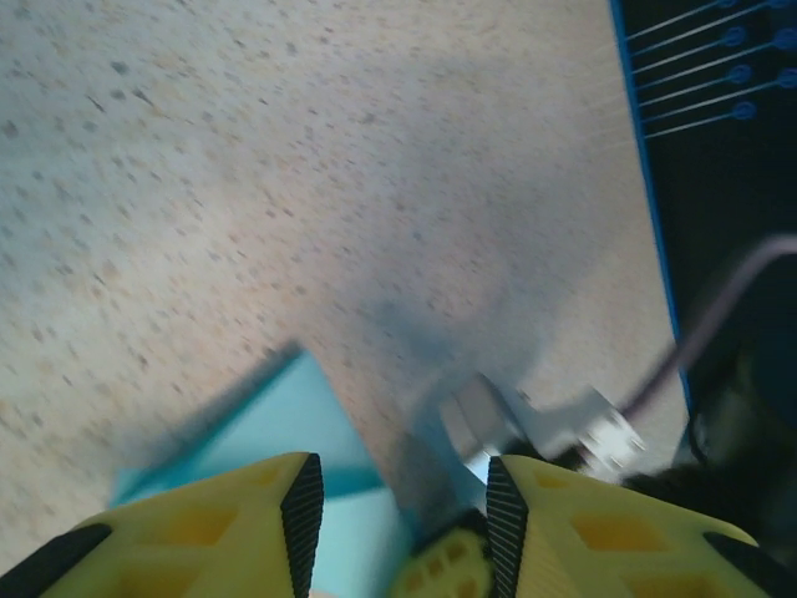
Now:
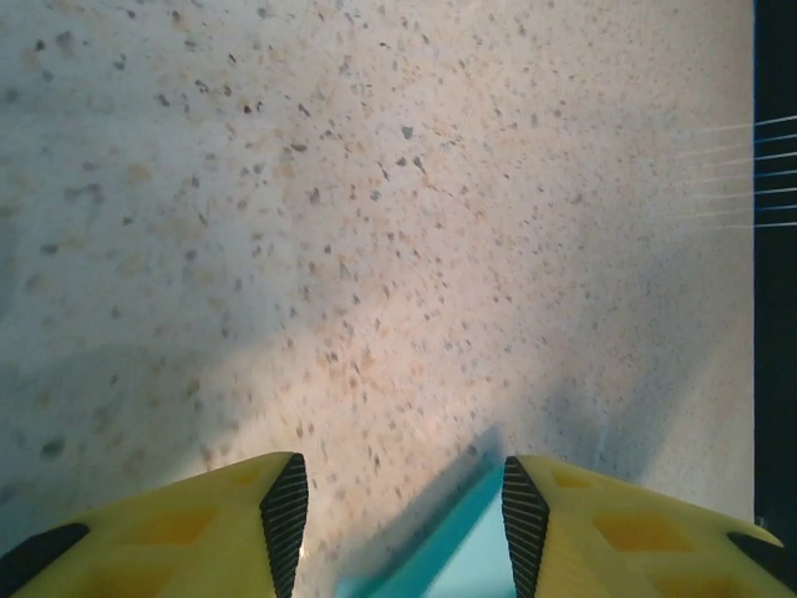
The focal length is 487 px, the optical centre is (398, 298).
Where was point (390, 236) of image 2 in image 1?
[117, 161]
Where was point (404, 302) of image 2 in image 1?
[148, 220]
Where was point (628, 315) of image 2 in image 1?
[463, 225]
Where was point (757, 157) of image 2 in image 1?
[630, 70]
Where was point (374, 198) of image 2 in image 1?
[89, 129]
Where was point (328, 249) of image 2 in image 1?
[38, 175]
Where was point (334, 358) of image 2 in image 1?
[68, 270]
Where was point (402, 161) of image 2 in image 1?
[119, 94]
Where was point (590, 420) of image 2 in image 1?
[428, 323]
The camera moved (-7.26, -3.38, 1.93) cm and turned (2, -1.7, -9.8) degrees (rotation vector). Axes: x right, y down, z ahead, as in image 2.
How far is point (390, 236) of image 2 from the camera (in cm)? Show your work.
Match in image 1: (117, 161)
Lens distortion: small
Corrected for the turn = (117, 161) rotated by (-2, 1.7, 9.8) degrees = (164, 138)
Parallax in x = 164 - 390 = -226 px
Pixels from centre = 164 - 398 = -234 px
Depth = (focal length * move right - pixels from centre * move ahead) / parallax = (487 * (-7.26) - (-234) * 1.93) / (-226) = (-3535.62 - (-451.62)) / (-226) = -3084 / (-226) = 13.6 cm
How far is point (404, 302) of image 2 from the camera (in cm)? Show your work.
Match in image 1: (148, 220)
Lens distortion: small
Corrected for the turn = (148, 220) rotated by (-2, 1.7, 9.8) degrees = (182, 199)
Parallax in x = 182 - 404 = -222 px
Pixels from centre = 182 - 398 = -216 px
Depth = (focal length * move right - pixels from centre * move ahead) / parallax = (487 * (-7.26) - (-216) * 1.93) / (-222) = (-3535.62 - (-416.88)) / (-222) = -3118.74 / (-222) = 14.0 cm
